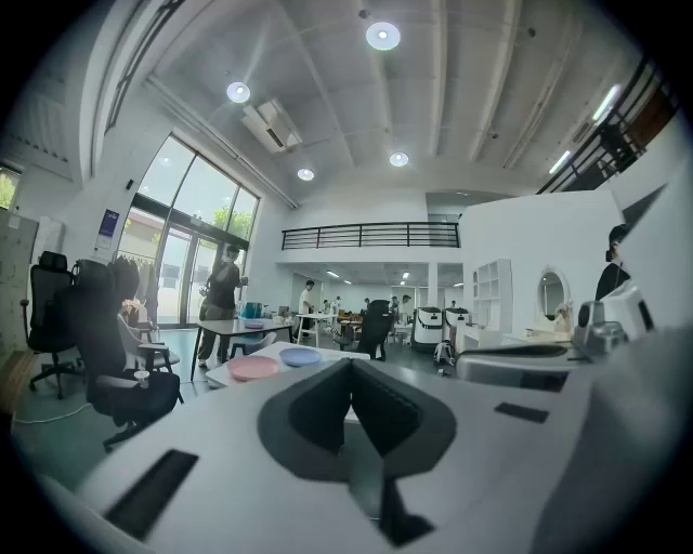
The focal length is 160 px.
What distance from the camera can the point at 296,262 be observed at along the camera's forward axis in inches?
217.67

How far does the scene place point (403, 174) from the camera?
4.843m

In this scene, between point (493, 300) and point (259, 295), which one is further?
point (259, 295)

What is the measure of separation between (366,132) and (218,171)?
4.475m

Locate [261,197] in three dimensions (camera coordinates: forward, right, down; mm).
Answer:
(4961, -2963, -2844)

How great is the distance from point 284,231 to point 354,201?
9.439 feet

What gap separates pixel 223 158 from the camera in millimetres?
3132

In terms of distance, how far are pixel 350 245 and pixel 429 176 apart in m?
3.554

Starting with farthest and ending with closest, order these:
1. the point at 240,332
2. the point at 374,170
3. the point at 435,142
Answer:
the point at 374,170, the point at 435,142, the point at 240,332

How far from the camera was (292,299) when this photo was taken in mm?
6743

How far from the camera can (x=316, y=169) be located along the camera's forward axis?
17.508 ft

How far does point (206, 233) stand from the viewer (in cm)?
336.3

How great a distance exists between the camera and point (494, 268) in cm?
221.9

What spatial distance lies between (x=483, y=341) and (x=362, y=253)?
12.274 ft

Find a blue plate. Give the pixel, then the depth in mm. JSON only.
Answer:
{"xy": [300, 356], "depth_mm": 925}

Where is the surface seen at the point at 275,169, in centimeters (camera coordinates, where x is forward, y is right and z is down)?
(485.5, -250.7, -387.6)

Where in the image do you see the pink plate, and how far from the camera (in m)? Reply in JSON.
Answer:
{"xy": [253, 366], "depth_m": 0.688}

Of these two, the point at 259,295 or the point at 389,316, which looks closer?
the point at 389,316

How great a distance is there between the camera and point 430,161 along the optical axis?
456.4 centimetres
